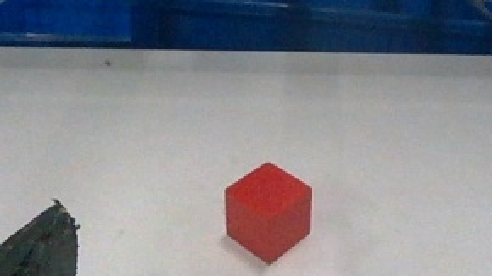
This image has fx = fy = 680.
Can you estimate how wide the block seen at (268, 210) actually is?
a. 3.1 cm
b. 5.2 cm
b. 5.2 cm
depth of the block seen at (268, 210)
a. 36.2 cm
b. 52.4 cm
a. 36.2 cm
